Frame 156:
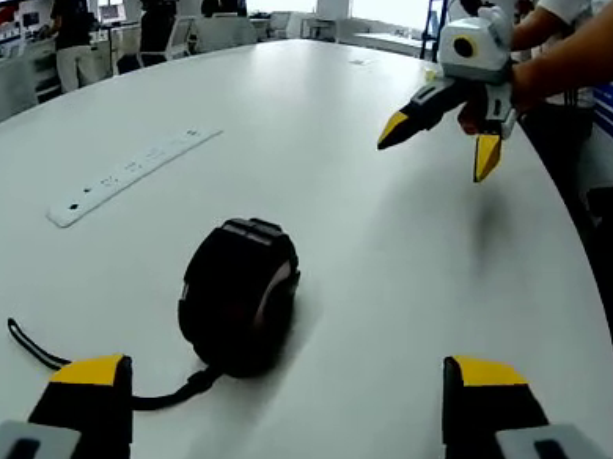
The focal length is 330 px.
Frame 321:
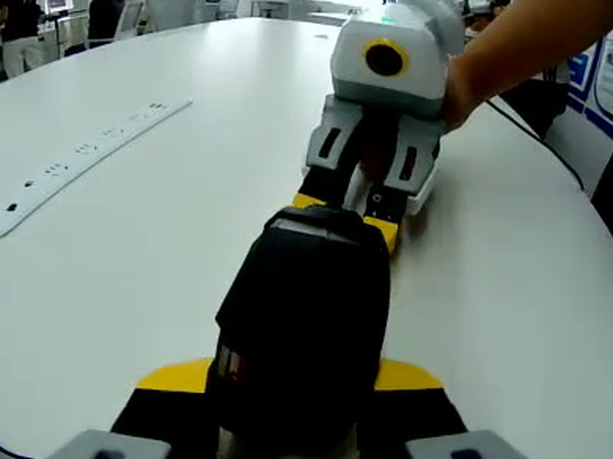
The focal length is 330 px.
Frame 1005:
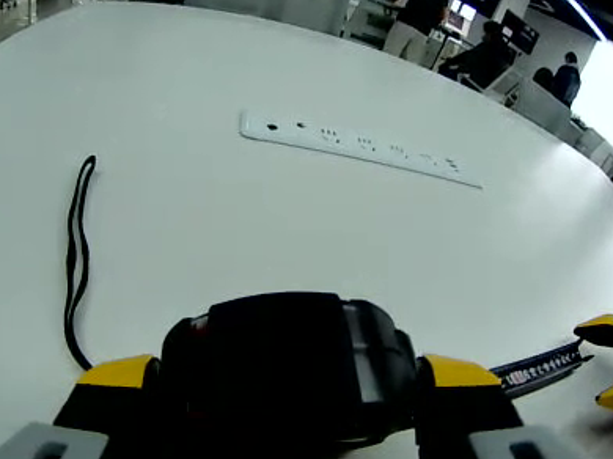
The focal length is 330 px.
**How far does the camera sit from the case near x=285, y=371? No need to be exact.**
7 cm.

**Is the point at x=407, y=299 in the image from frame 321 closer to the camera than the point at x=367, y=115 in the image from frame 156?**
Yep.

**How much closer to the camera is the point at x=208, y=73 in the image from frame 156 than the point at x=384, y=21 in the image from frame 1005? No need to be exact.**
189 cm.

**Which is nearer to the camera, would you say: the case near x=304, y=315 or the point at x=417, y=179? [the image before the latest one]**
The case near x=304, y=315.

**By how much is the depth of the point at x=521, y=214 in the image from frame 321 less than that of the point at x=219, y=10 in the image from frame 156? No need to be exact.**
284 cm.

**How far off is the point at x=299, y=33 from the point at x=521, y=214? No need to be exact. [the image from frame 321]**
109 cm.

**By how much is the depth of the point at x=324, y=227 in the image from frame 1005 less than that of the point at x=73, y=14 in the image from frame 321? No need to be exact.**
210 cm.

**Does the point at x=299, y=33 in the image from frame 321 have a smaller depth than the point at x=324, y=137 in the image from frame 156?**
Nope.

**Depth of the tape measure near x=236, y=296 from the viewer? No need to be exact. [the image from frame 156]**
16 cm.

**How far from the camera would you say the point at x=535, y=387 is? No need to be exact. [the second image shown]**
14 cm.

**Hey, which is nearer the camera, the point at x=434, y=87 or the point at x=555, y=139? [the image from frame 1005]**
The point at x=434, y=87.

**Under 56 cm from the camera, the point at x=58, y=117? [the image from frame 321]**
Yep.

